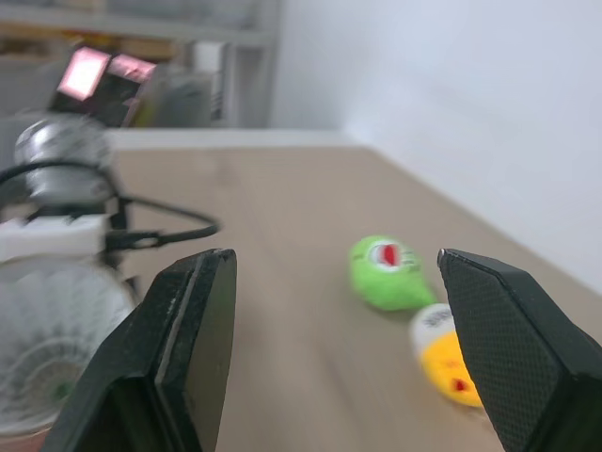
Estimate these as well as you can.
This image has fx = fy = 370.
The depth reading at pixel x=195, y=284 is seven centimetres.
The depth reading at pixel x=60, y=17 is ninety-eight centimetres.
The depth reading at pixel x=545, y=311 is seven centimetres.
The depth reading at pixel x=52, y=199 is twenty-five centimetres.
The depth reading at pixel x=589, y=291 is fifty-one centimetres.
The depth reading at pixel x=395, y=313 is forty-one centimetres.
